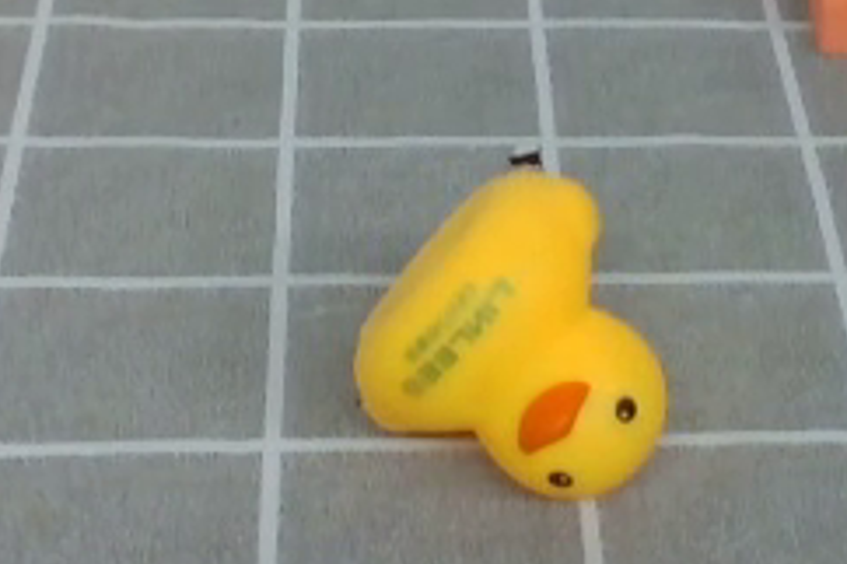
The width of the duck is 4.6cm.
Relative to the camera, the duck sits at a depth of 33.0cm.
